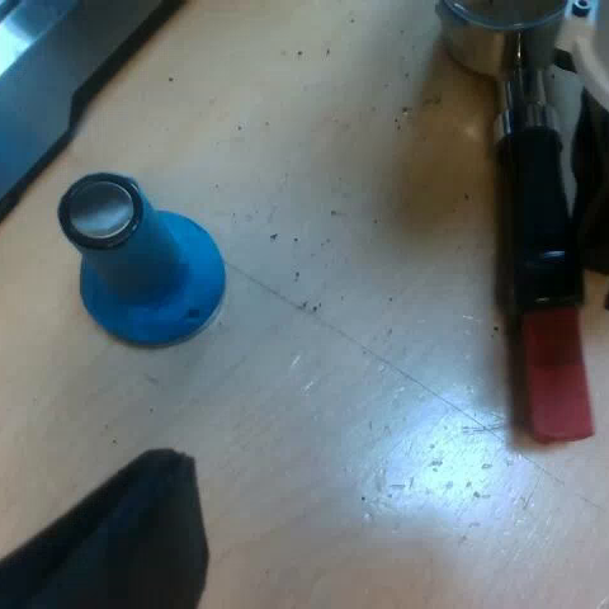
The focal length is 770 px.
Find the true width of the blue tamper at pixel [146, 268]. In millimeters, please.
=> 47 millimeters.
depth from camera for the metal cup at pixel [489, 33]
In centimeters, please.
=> 29.4 centimeters.
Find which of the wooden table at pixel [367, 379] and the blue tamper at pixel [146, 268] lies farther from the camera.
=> The wooden table.
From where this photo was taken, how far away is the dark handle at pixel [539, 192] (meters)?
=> 0.284 meters.
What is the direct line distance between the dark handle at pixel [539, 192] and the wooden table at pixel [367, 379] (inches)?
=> 3.7 inches.
